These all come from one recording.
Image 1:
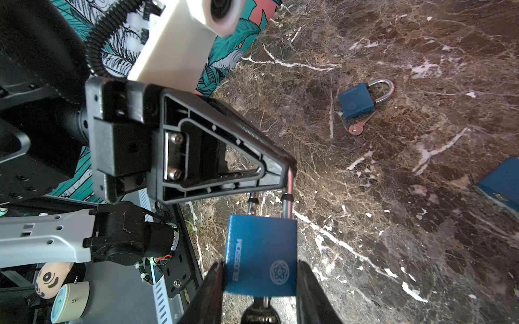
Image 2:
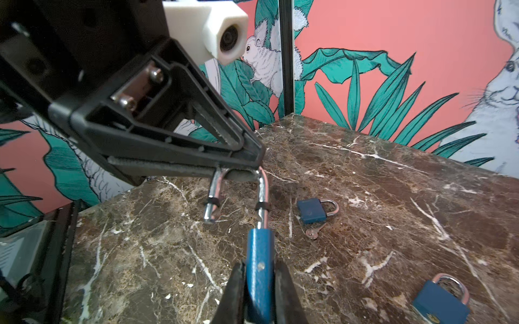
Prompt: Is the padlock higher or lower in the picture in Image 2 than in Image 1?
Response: Lower.

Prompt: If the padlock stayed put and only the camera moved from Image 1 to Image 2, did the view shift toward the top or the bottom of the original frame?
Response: The top.

